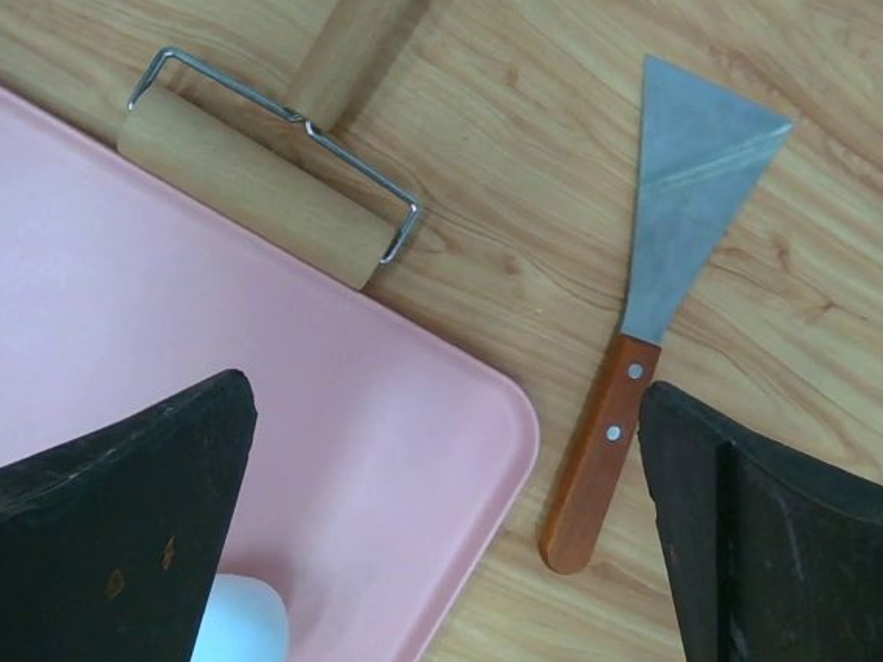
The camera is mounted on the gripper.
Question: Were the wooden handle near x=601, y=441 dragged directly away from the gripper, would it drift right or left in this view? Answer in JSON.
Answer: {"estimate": "right"}

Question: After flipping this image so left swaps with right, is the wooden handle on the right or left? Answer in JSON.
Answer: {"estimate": "left"}

